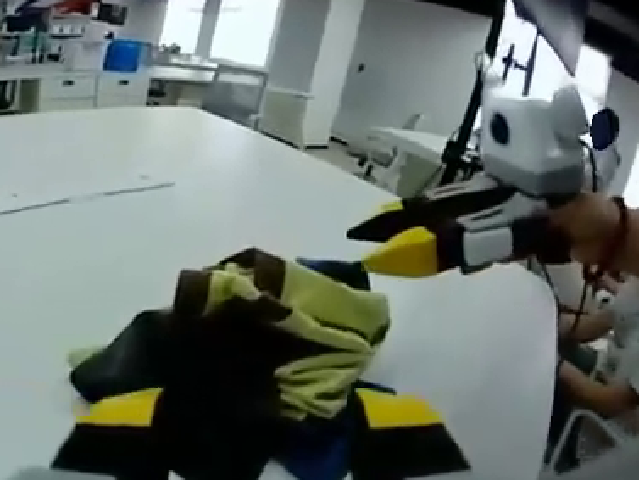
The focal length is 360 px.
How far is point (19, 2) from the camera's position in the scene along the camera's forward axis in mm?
3414

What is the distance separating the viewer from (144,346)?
0.645ft

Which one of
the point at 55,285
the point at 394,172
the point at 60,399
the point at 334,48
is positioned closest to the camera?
the point at 60,399

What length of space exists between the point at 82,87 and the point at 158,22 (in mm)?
5524

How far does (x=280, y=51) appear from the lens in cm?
428.0

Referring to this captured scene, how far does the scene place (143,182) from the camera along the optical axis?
1.548 ft

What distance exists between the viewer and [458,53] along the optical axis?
423.5 cm

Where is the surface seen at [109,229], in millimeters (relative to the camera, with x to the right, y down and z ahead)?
(-229, -12, 344)

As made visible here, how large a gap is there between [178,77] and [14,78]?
1.351 m

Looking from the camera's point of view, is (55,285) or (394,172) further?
(394,172)

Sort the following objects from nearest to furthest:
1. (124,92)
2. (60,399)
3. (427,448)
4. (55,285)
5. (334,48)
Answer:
(427,448) < (60,399) < (55,285) < (124,92) < (334,48)

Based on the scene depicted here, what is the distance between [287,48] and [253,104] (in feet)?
7.081

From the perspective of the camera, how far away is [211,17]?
5.500 m

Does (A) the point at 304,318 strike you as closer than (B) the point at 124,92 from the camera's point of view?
Yes

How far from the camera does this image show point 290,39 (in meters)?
4.160

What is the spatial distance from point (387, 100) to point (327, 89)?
1010 mm

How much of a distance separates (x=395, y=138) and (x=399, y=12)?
3.599 m

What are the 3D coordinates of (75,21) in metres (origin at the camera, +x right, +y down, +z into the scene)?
(-3.858, -3.750, 4.076)

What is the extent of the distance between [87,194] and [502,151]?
1.542 feet

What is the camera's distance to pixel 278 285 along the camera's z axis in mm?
220

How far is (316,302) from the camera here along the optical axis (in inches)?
8.63

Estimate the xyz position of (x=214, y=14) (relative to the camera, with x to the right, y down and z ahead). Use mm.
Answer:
(-1760, -4208, 5461)

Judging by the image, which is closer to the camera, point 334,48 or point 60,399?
point 60,399
